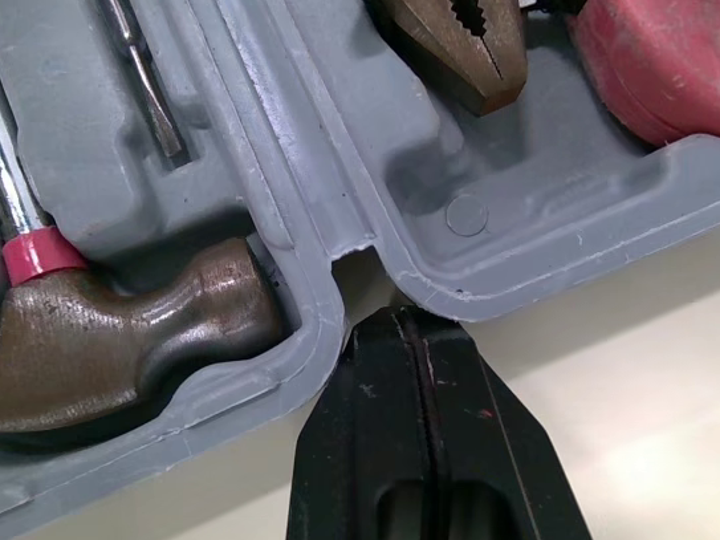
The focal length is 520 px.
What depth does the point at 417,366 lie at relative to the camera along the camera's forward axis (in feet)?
0.255

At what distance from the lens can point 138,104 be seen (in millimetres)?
95

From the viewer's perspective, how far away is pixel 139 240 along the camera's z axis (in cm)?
9.4

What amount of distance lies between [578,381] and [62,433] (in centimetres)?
9.5

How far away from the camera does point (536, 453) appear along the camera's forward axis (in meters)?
0.061

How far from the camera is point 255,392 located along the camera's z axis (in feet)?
0.261

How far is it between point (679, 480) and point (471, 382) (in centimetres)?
5.7

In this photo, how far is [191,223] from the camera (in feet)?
0.312

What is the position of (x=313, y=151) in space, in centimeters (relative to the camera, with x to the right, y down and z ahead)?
(-0.8, -2.0, 8.7)

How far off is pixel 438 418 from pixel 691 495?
6.5 cm

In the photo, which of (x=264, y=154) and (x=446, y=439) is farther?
(x=264, y=154)

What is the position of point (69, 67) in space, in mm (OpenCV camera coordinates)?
(-53, -37, 94)

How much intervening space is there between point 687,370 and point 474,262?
5.0cm

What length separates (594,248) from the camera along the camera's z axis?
82 mm

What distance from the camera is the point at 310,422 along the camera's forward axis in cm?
6.8

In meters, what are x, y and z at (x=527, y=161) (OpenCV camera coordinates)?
(0.032, -0.021, 0.099)

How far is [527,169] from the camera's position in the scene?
0.323 feet

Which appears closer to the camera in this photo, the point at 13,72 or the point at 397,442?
the point at 397,442

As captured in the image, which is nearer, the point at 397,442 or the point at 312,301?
the point at 397,442

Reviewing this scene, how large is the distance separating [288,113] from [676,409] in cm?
9.1
